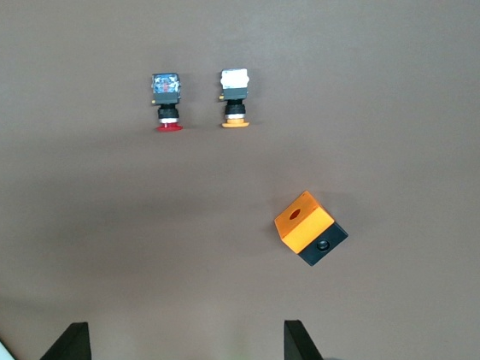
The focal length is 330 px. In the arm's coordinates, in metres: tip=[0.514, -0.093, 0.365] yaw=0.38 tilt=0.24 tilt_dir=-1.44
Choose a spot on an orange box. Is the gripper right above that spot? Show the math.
Orange box: pixel (309, 227)
Where the gripper would land: (213, 164)
Error right in the image ≈ 0.138 m
Error up in the image ≈ -0.075 m
Image right, in the arm's axes = (cos(yaw), sin(yaw)) = (cos(0.38), sin(0.38)) = (0.929, 0.371)
Image up, in the arm's axes = (-sin(yaw), cos(yaw)) = (-0.371, 0.929)
Move = error right × image right + error up × image up = 0.138 × (0.929, 0.371) + (-0.075) × (-0.371, 0.929) = (0.156, -0.018) m
Goal = tip + move = (0.514, -0.093) + (0.156, -0.018) = (0.670, -0.111) m
Length of the move = √(0.156² + (-0.018)²) = 0.157 m
Lined up (within 0.02 m)? 0.157 ≥ 0.02, so no
